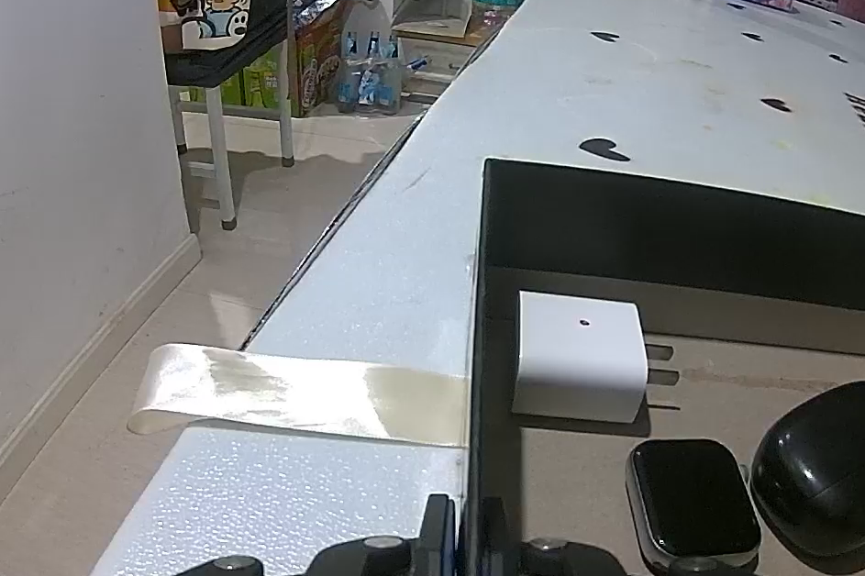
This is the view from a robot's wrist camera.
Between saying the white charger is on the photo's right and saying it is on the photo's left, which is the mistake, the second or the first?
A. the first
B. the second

B

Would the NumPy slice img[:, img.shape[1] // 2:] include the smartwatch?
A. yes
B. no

A

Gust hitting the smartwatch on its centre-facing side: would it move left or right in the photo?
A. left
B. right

B

